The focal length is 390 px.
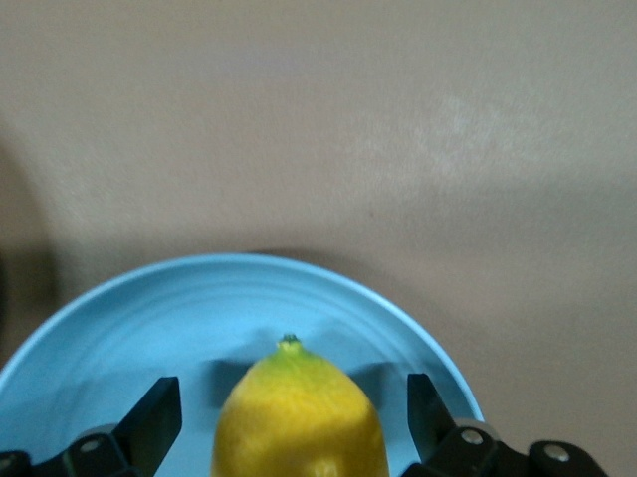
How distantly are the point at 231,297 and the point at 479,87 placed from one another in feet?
0.437

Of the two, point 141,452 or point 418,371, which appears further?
point 418,371

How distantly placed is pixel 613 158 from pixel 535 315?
0.246ft

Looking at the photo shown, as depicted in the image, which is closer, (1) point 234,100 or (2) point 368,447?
(2) point 368,447

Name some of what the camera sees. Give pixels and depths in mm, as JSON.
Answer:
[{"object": "blue plate", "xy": [120, 339], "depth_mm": 153}, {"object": "lemon", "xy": [300, 411], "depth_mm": 117}]

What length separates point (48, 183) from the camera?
6.25 inches

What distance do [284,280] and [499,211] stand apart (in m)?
0.096

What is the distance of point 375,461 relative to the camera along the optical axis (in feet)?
0.391

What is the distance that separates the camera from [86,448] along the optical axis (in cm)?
10.0

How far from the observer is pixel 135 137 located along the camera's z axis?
0.158m

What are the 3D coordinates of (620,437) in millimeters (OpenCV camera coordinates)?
(136, 90, 174)

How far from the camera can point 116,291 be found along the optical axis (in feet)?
0.461

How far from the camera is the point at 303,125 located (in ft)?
0.523

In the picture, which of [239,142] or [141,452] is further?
[239,142]

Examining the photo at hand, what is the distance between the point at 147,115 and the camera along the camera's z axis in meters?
0.158

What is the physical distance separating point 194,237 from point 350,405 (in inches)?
3.62

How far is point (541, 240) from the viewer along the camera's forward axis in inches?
6.52

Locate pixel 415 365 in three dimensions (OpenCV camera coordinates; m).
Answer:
(0.037, 0.049, 0.150)
